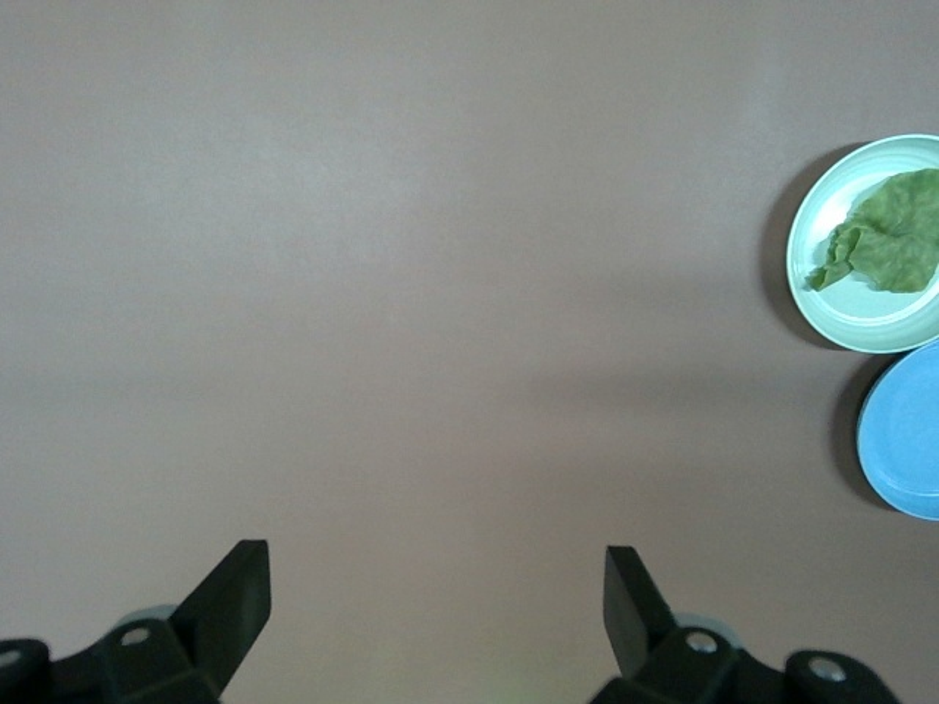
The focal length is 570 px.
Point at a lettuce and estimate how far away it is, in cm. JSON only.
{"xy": [888, 247], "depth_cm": 52.7}
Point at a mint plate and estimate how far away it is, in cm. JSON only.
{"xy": [847, 317], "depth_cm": 54.8}
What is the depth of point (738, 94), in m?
0.522
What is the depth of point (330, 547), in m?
0.632
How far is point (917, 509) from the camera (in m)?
0.588
